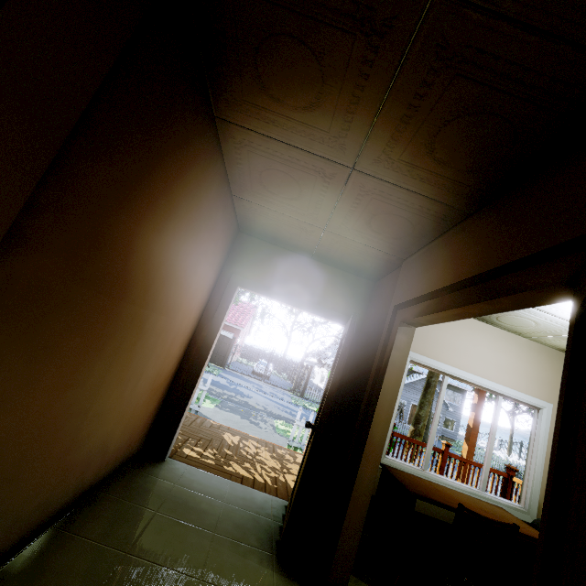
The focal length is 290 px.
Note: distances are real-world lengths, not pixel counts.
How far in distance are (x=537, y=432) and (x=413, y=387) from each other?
99.9 feet

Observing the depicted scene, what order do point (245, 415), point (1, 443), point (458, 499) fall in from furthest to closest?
point (245, 415) → point (458, 499) → point (1, 443)

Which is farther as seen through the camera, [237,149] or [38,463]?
[237,149]

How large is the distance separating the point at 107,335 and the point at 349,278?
2.83m

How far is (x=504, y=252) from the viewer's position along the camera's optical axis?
1.51 metres

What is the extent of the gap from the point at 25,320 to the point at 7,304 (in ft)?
0.39

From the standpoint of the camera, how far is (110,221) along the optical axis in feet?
4.47

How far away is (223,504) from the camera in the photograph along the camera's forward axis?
2.81 metres

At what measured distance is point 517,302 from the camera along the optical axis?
1446mm

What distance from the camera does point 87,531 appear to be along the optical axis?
75.3 inches

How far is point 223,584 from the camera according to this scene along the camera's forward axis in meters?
1.90

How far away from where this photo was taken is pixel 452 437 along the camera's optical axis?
110 feet

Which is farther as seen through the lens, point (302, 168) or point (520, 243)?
point (302, 168)

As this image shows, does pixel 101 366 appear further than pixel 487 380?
No

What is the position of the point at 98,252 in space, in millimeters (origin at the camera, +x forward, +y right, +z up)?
(1360, -903, 189)

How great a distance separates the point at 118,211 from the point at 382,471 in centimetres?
334

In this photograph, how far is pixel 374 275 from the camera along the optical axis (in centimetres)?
363

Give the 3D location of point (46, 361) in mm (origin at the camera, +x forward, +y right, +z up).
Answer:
(1289, -1086, -300)

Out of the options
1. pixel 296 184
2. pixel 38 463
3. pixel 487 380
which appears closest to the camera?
pixel 38 463

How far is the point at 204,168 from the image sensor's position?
2.13 m

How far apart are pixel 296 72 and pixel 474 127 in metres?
0.92

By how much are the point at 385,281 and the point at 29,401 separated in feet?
10.4

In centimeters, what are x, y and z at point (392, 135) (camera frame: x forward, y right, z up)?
(162, 55, 87)
